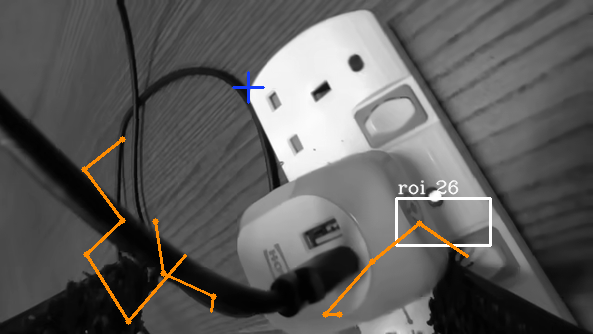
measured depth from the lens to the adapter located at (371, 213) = 7.8cm.
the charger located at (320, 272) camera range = 6.8cm.
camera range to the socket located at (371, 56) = 10.9cm.
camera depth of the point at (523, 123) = 10.2cm.
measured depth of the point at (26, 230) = 58.5cm.
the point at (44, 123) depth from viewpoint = 43.3cm.
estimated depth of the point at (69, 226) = 41.9cm.
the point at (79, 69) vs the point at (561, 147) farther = The point at (79, 69).
